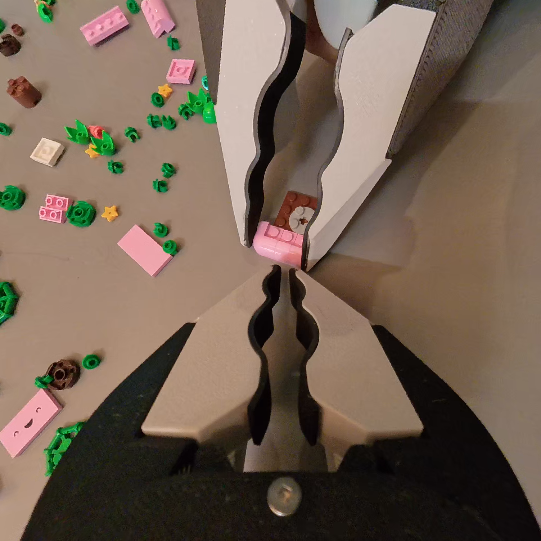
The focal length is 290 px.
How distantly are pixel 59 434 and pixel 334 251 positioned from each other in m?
0.17

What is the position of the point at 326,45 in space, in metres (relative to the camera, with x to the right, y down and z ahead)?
(0.027, -0.099, 0.140)

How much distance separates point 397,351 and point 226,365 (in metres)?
0.05

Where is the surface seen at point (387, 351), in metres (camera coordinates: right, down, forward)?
(0.035, 0.024, 0.081)

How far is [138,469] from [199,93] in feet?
0.69

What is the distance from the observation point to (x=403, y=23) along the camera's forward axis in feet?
0.31

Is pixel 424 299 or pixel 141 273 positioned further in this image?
pixel 141 273

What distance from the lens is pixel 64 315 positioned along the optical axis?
0.571 feet

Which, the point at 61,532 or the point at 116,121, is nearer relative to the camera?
the point at 61,532

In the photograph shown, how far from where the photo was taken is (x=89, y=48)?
0.795 feet

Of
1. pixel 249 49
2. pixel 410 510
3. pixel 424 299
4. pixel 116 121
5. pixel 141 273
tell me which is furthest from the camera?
pixel 116 121

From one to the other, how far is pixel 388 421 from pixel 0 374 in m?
0.21

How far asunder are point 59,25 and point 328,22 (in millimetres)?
241

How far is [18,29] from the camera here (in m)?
0.26

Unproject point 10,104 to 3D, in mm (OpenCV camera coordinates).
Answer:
(-185, -116, 238)

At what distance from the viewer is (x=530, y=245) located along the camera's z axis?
13.8cm

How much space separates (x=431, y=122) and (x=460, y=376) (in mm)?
142

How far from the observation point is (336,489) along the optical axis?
0.05 meters

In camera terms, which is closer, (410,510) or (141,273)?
(410,510)

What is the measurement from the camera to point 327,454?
0.403 ft

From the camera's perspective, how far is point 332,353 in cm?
8.1

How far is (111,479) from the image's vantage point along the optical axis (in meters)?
0.05

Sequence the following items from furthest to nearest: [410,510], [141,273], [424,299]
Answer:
[141,273] → [424,299] → [410,510]
